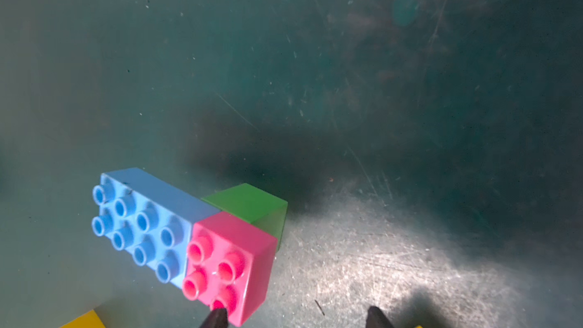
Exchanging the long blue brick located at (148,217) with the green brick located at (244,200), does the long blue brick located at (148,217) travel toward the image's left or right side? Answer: right
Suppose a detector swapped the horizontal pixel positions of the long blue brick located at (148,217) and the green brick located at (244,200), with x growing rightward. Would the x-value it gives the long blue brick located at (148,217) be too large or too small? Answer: too large
